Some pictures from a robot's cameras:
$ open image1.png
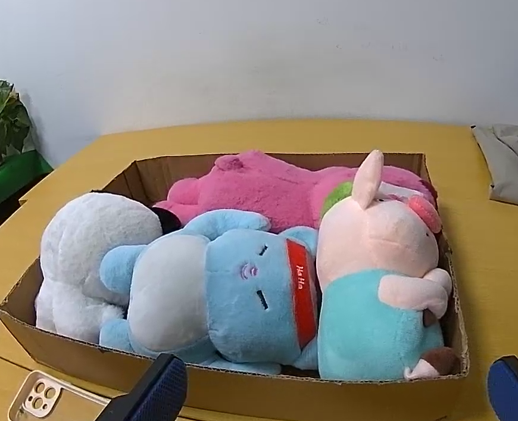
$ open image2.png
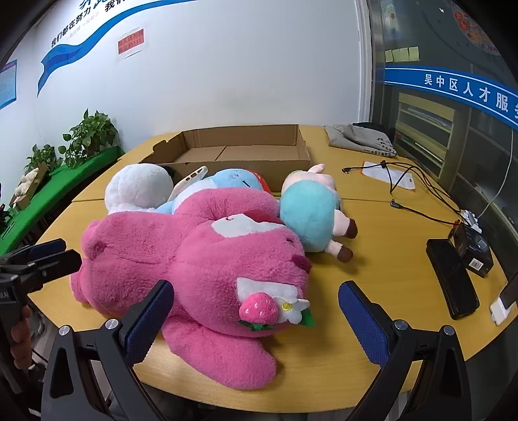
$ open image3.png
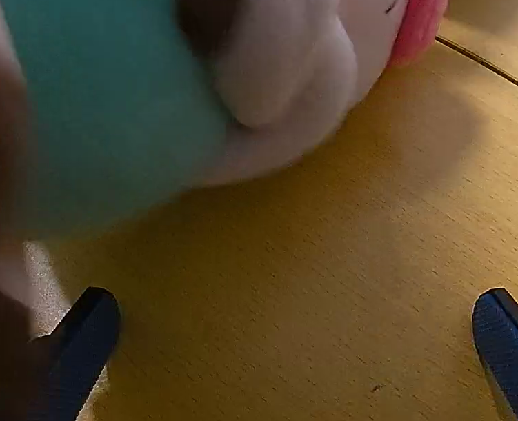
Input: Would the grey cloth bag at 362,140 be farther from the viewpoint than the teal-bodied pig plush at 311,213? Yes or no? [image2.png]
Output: yes
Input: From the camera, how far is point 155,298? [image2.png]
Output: Maybe 3.5 inches.
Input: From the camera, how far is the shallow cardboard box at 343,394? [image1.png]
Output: 8.6 inches.
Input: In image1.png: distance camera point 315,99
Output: It's 36.1 inches away.
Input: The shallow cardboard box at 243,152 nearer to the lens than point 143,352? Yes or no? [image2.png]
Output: no
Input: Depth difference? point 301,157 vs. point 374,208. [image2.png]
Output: 6.0 inches farther.
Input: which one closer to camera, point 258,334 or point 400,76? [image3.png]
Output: Point 258,334, it seems.
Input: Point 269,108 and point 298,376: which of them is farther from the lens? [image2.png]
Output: Point 269,108 is further.
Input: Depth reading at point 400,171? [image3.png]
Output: I'd estimate 5.4 inches.
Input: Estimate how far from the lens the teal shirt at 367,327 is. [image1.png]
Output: About 8.8 inches.
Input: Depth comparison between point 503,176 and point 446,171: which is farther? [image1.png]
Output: That would be point 446,171.
